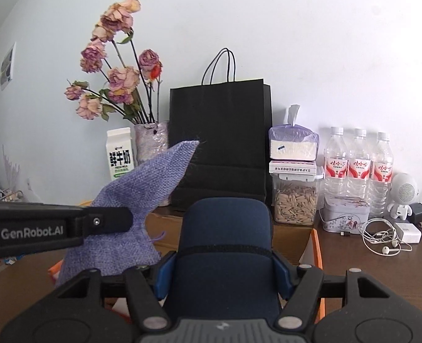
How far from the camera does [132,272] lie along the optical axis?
0.280 feet

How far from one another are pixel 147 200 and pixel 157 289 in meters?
0.089

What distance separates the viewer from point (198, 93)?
552 millimetres

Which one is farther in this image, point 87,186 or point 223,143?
point 87,186

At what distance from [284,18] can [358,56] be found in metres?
0.219

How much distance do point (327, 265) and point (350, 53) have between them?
51.8 cm

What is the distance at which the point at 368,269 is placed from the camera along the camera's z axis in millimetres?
301

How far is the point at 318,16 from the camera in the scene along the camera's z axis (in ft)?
1.527

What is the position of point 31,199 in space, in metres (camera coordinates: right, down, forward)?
(-1.330, 0.148, 1.301)

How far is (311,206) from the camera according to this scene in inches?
18.66

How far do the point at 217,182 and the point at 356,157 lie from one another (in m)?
0.355

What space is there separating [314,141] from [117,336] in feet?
1.547

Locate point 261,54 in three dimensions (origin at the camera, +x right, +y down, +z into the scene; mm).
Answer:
(131, -319, 555)

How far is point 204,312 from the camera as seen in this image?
9.1 centimetres

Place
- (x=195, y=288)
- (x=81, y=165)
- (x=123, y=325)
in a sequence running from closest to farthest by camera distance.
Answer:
(x=123, y=325)
(x=195, y=288)
(x=81, y=165)

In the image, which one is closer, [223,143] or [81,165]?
[223,143]

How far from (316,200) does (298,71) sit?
333mm

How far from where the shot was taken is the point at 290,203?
491mm

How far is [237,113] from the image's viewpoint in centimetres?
51.0

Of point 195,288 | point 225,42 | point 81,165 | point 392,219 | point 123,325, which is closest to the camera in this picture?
point 123,325

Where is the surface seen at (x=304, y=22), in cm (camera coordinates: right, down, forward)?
(23.9, -41.1, 48.6)

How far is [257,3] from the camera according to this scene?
1.706ft
